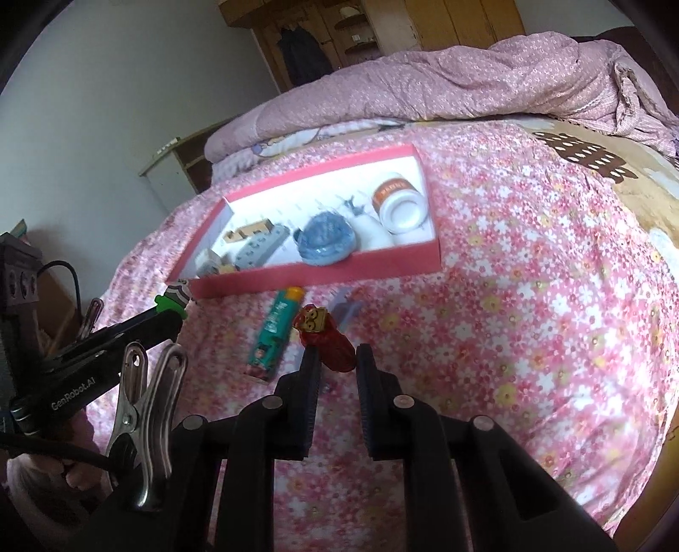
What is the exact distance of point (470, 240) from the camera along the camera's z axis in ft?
0.606

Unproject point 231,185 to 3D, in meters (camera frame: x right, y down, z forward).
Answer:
(-0.269, -0.246, 0.571)

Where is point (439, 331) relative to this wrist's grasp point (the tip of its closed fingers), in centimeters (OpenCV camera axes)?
(5.9, -0.8, 2.2)

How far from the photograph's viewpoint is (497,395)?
4.44 inches

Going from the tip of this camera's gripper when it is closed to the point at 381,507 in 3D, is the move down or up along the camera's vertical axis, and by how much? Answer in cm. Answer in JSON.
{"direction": "down", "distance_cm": 7.4}

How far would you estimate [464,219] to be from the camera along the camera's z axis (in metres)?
0.201

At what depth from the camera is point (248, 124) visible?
72.2 cm

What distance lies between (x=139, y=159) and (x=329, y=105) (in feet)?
4.635

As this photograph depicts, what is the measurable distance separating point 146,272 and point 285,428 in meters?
0.438

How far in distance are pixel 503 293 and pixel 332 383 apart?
0.405ft

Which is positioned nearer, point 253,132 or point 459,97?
point 459,97

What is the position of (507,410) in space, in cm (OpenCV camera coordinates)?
(8.8, 6.6, 10.5)

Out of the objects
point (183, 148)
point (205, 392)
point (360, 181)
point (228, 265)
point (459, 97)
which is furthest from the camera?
point (183, 148)

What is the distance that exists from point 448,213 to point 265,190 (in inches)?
9.75

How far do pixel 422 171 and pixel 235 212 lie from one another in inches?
10.81

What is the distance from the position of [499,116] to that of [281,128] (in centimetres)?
63.3

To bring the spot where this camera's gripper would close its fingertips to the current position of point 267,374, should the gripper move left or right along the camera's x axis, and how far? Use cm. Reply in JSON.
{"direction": "left", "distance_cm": 5.0}

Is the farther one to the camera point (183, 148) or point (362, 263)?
point (183, 148)

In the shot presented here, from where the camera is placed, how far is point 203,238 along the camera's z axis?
0.309m

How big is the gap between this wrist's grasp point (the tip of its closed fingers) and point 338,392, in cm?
3.4

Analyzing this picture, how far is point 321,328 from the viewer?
0.397 ft

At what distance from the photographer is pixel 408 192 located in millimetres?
188

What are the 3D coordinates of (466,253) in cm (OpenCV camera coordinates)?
(9.5, -2.5, 18.0)

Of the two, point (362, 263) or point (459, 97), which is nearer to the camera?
point (362, 263)

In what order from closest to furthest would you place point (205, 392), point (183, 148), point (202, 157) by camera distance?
1. point (205, 392)
2. point (183, 148)
3. point (202, 157)

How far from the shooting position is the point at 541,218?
159mm

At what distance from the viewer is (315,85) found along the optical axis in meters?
0.664
